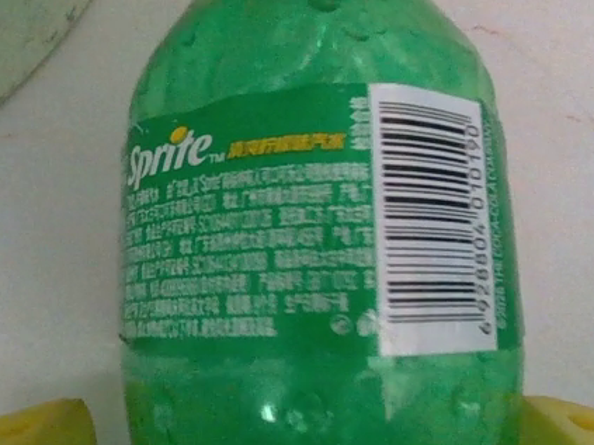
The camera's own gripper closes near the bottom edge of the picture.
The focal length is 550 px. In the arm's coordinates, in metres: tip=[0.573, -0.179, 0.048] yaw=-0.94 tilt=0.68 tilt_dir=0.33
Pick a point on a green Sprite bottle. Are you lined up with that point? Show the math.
Green Sprite bottle: at (318, 308)
Where the gripper would land if lowered straight down: (299, 426)
Gap right in the picture ~ -0.005 m, after correcting for the viewing angle (in raw pixels, the point is right of the landing spot)
Gap up in the picture ~ 0.019 m
Picture right, in the arm's axes = (cos(yaw), sin(yaw)) = (cos(-0.94), sin(-0.94)) = (0.590, -0.808)
Picture up, in the arm's axes = (-sin(yaw), cos(yaw)) = (0.808, 0.590)
Move = gap right * picture right + gap up * picture up = -0.005 * (0.590, -0.808) + 0.019 * (0.808, 0.590) = (0.012, 0.015) m
Target = tip + move = (0.573, -0.179) + (0.012, 0.015) = (0.585, -0.164) m
Length of the move = sqrt(0.012**2 + 0.015**2) = 0.019 m
Lined up (within 0.02 m)? 0.019 < 0.02, so yes
